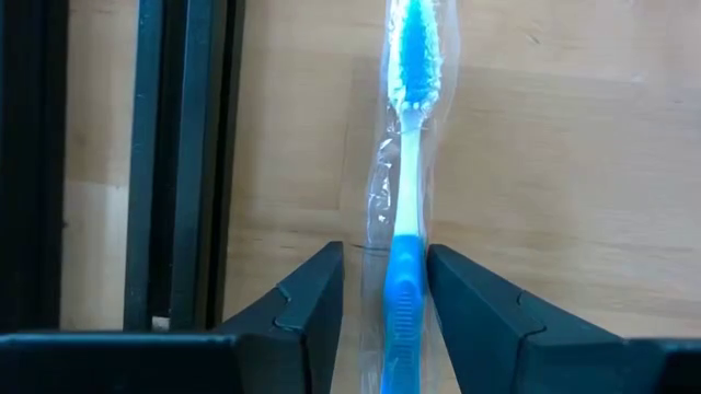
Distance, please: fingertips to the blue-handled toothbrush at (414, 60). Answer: Roughly 0.058 meters.
